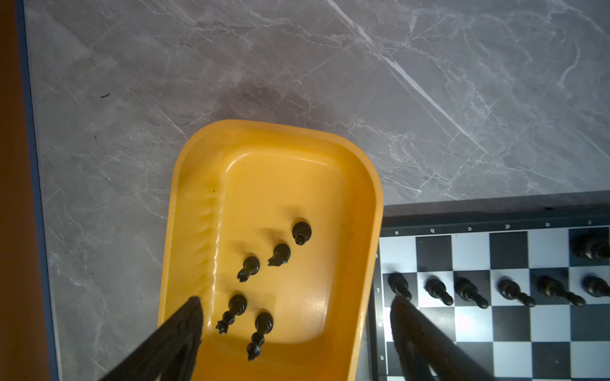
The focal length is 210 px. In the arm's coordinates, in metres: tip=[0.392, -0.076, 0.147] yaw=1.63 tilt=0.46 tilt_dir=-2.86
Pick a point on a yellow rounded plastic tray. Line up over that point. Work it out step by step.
Yellow rounded plastic tray: at (198, 214)
Spot straight below the gripper: (308, 240)
Error right in the picture ≈ -0.103 m
Error up in the picture ≈ 0.025 m
Picture right, in the arm's axes = (cos(yaw), sin(yaw)) = (cos(1.63), sin(1.63)) = (-0.059, 0.998)
Picture up, in the arm's axes = (-sin(yaw), cos(yaw)) = (-0.998, -0.059)
Move = error right × picture right + error up × picture up = -0.103 × (-0.059, 0.998) + 0.025 × (-0.998, -0.059) = (-0.019, -0.104) m
Target = tip + move = (0.392, -0.076) + (-0.019, -0.104) = (0.373, -0.180) m
Distance to move = √((-0.019)² + (-0.104)²) = 0.106 m
Lined up already (within 0.02 m)? 0.106 ≥ 0.02, so no
